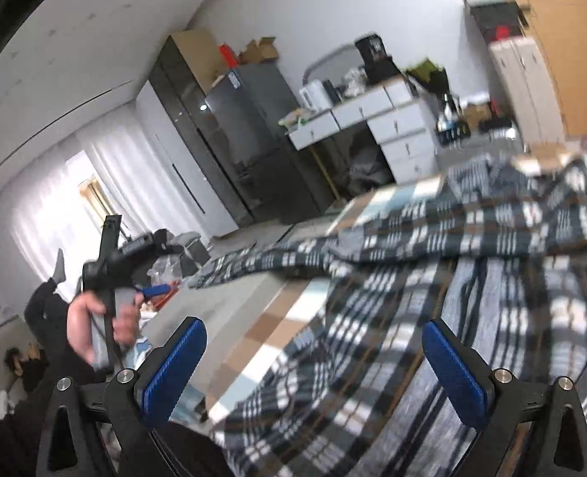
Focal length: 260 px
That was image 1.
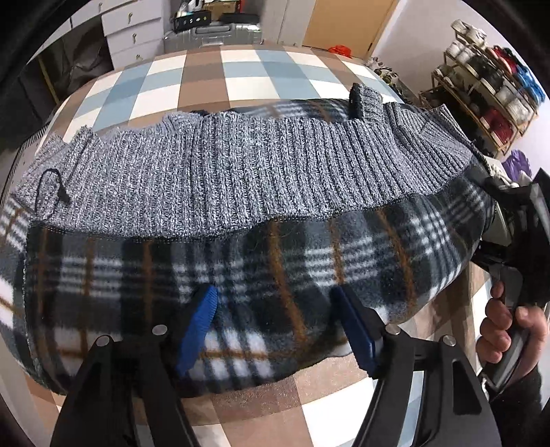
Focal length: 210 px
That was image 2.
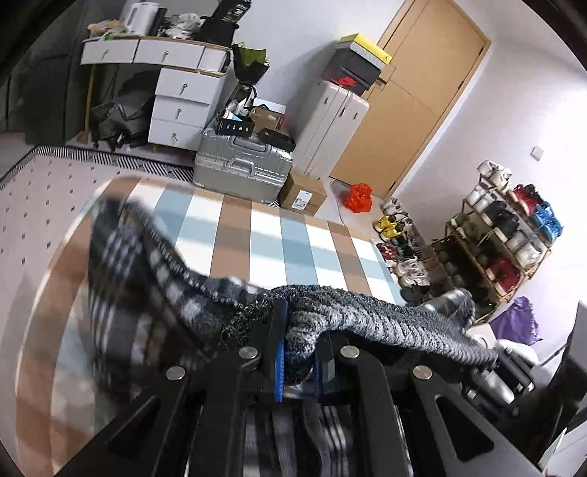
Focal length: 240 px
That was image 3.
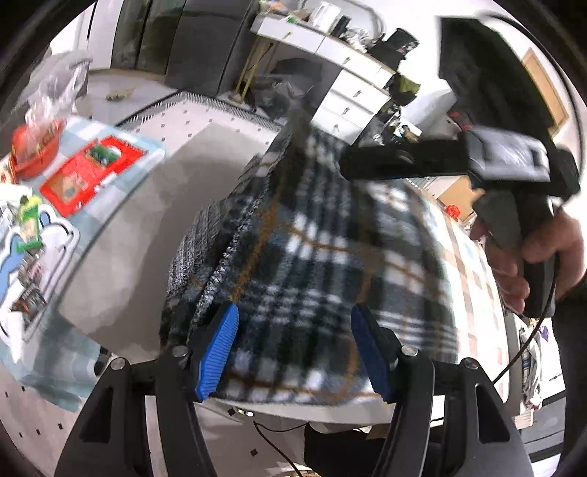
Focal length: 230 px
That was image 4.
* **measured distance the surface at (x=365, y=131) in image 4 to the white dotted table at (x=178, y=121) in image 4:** 107.3 centimeters.
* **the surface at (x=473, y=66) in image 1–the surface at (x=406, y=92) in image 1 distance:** 58.2 centimeters.
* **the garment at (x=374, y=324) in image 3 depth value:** 10.5 centimeters.
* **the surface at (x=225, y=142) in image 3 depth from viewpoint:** 104.4 centimeters.
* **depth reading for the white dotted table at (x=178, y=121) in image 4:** 95.7 centimeters.
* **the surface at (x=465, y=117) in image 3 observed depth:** 146.8 centimeters.
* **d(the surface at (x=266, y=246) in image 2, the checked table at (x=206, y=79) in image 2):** 29.1 centimeters.
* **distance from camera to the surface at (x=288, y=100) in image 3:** 148.5 centimeters.
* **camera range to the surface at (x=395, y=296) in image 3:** 40.2 centimeters.
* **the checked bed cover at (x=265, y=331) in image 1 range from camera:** 40.8 centimeters.
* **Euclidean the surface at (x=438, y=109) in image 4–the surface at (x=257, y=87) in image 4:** 136.9 centimeters.
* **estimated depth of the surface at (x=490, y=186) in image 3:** 104.8 centimeters.
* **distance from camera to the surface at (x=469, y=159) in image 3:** 143.2 centimeters.
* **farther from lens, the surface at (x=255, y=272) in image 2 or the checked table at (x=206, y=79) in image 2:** The checked table at (x=206, y=79) in image 2.
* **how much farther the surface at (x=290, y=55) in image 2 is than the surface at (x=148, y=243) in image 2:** 20.3 centimeters.
